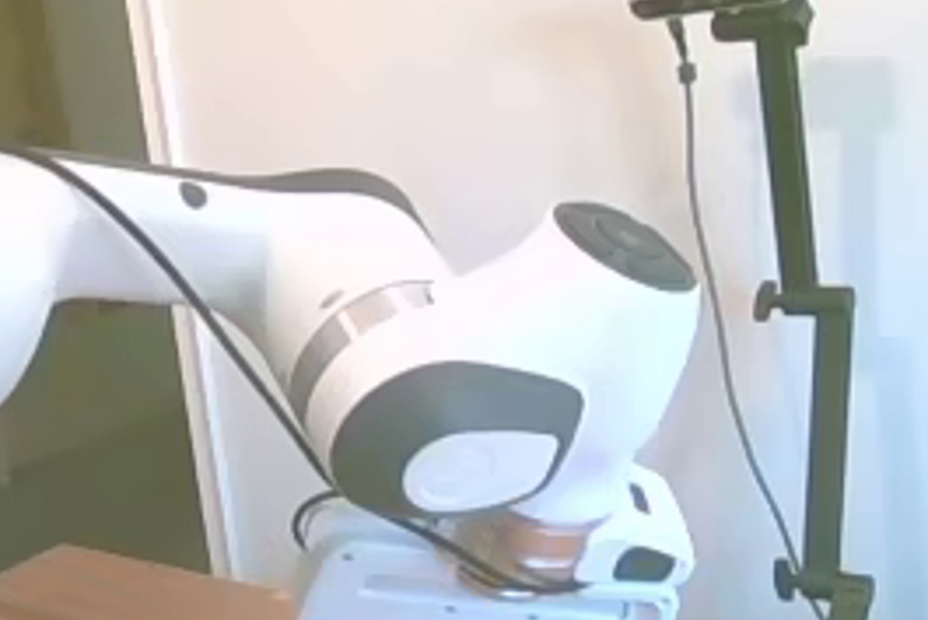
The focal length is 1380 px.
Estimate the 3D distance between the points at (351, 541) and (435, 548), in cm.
4.2
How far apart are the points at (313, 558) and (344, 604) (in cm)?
3.2
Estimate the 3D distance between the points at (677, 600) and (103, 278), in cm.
33.2
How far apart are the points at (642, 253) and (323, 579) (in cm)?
22.7
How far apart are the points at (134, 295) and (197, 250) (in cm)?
3.4
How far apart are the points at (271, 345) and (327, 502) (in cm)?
10.4
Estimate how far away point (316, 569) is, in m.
0.682
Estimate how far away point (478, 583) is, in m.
0.677
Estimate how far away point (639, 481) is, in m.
0.699
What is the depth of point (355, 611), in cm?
70.0
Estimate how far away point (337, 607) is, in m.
0.698
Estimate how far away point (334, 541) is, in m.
0.673
